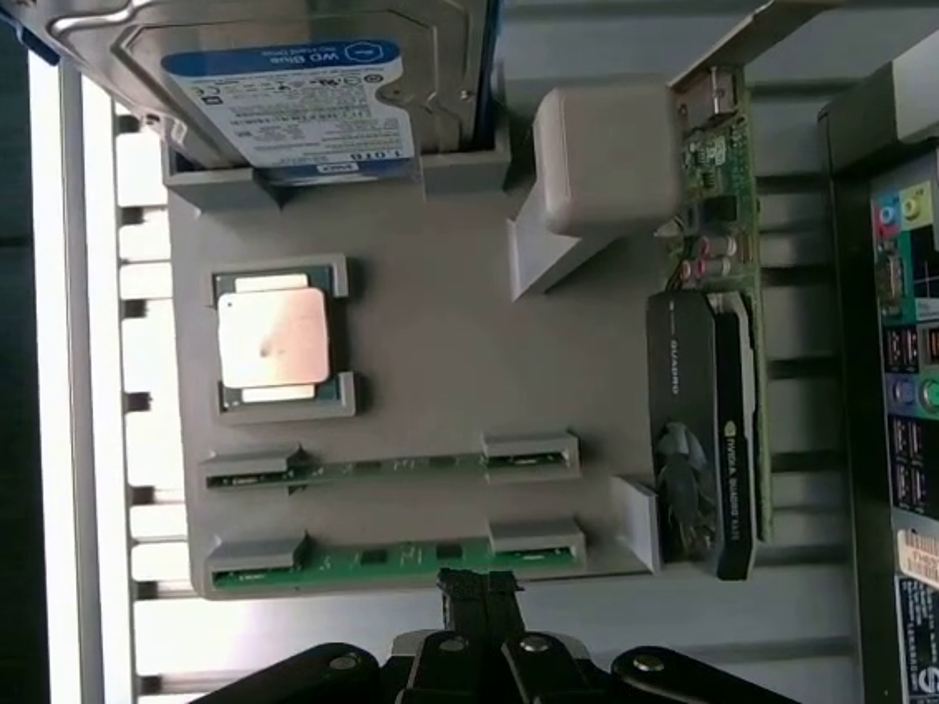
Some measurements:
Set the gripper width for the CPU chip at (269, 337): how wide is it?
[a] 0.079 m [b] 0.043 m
b
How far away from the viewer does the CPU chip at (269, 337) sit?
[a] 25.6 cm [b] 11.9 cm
a
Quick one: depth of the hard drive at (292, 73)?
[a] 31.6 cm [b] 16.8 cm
b
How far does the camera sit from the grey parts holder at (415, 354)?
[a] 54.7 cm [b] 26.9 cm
b
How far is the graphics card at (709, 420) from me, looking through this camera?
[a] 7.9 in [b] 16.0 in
a
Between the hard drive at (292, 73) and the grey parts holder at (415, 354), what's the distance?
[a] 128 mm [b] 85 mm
a
